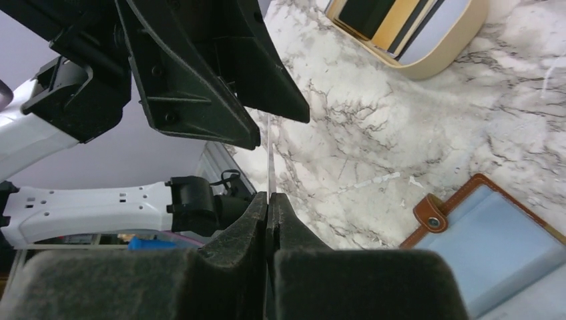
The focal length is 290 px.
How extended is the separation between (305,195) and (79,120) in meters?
0.29

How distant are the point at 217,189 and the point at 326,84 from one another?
351 mm

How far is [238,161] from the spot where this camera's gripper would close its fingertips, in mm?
474

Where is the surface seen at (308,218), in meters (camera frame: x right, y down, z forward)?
(0.033, 0.081, 0.417)

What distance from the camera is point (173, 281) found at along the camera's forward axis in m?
0.03

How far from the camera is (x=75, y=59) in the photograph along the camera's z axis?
0.775ft

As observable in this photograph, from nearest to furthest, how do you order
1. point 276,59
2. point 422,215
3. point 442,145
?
point 276,59, point 422,215, point 442,145

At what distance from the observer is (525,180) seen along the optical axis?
0.23 meters

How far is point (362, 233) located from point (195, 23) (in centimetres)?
27.6

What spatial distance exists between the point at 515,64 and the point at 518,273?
172mm

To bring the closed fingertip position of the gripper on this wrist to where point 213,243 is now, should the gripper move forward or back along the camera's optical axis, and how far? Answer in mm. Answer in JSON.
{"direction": "back", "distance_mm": 68}

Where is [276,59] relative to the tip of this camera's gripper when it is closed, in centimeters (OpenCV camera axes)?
(0.1, -8.5, 3.7)

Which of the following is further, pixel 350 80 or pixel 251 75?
pixel 350 80

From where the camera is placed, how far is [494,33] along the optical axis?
0.26 meters

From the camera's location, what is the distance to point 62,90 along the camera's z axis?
0.804 ft

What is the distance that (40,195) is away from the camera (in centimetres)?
37.4

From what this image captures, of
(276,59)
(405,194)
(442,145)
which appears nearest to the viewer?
(276,59)

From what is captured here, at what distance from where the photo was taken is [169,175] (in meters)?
0.76

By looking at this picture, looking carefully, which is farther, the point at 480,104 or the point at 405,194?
the point at 405,194

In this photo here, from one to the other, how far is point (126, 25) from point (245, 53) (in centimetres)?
7.1

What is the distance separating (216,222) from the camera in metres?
0.47

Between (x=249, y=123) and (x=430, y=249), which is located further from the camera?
(x=430, y=249)

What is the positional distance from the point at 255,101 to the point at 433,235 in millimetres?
199

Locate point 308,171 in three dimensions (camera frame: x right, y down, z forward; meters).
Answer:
(0.035, 0.014, 0.433)

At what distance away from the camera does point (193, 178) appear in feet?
1.56

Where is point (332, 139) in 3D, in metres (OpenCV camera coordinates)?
(0.065, -0.031, 0.405)

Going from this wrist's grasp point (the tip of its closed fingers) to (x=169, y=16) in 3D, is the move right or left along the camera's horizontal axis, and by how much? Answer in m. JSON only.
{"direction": "left", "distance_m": 0.057}
